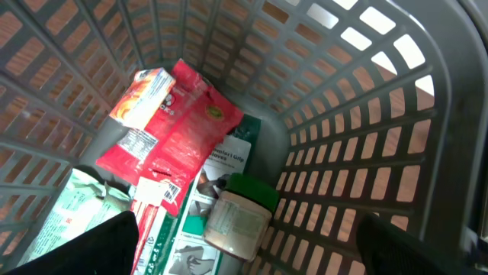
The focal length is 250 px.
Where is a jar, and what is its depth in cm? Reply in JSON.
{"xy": [241, 214], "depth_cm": 26.9}
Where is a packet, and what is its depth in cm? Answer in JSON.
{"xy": [133, 111], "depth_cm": 27.2}
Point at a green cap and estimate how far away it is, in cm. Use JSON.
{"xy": [242, 186], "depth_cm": 28.4}
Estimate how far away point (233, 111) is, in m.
0.346
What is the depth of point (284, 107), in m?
0.337
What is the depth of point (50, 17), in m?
0.159
